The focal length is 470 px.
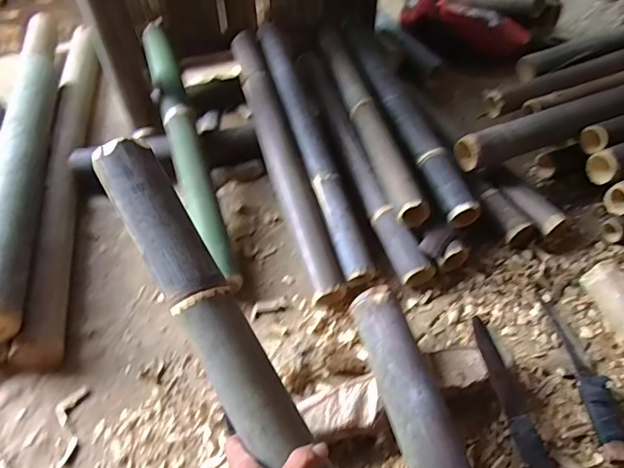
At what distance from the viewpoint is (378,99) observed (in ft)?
3.34

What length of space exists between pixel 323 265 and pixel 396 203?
0.18 m

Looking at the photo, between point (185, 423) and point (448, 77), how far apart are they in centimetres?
105.7

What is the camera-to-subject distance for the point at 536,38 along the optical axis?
1263 millimetres

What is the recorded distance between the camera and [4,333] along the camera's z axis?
69.9cm

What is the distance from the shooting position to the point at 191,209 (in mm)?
854

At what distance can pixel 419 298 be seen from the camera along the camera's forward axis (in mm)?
806

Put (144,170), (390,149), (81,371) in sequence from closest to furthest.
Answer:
(144,170) → (81,371) → (390,149)

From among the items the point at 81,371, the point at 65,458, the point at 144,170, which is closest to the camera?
the point at 144,170

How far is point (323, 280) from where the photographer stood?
0.77 m

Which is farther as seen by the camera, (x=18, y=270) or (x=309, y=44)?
(x=309, y=44)

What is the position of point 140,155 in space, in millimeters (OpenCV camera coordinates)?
(-175, -79, 499)

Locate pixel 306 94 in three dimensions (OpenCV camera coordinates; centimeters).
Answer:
(-1.0, -30.9, 108.3)

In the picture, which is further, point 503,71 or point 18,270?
point 503,71

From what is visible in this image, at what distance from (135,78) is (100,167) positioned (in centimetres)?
54.9

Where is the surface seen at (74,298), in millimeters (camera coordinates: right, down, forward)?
(-409, 113, 822)

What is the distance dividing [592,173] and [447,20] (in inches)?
23.27

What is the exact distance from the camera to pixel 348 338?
0.76m

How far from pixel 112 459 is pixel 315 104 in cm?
79.1

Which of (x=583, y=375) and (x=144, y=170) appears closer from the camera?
(x=144, y=170)

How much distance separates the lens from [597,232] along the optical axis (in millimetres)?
915

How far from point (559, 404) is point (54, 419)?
751 millimetres

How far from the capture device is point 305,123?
960 mm
